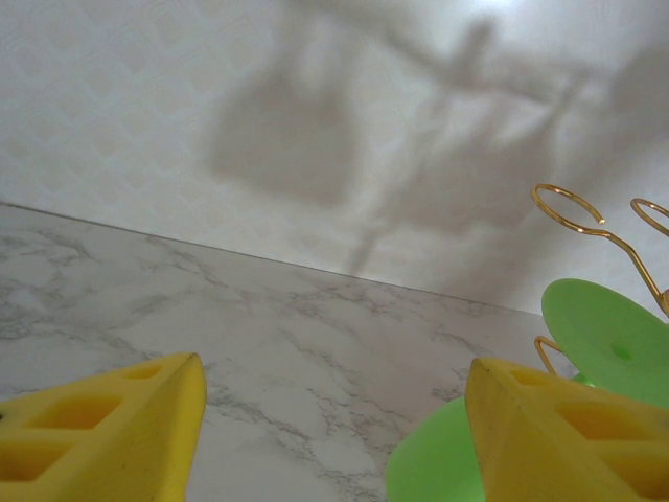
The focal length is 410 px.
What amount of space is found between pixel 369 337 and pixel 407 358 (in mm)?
55

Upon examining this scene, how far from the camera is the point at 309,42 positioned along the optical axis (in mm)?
371

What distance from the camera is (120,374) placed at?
7.9 centimetres

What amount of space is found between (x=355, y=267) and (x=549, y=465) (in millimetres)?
524

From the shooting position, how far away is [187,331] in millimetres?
455

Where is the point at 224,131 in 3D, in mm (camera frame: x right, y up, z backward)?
(-116, 125, -434)

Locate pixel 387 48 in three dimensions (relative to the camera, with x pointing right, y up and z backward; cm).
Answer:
(5.0, 18.4, -37.4)

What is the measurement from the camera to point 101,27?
1.194 feet

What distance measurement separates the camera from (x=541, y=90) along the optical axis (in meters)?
0.402

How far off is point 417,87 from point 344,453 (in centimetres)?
37.2

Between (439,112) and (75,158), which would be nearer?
(439,112)

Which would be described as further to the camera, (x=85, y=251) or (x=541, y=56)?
(x=85, y=251)

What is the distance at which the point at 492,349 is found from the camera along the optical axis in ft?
1.902

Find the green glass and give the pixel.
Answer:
(606,328)

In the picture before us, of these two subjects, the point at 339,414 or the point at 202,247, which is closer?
the point at 339,414

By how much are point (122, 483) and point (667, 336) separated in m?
0.219

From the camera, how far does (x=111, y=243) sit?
508mm

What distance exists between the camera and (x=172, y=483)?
0.079 meters
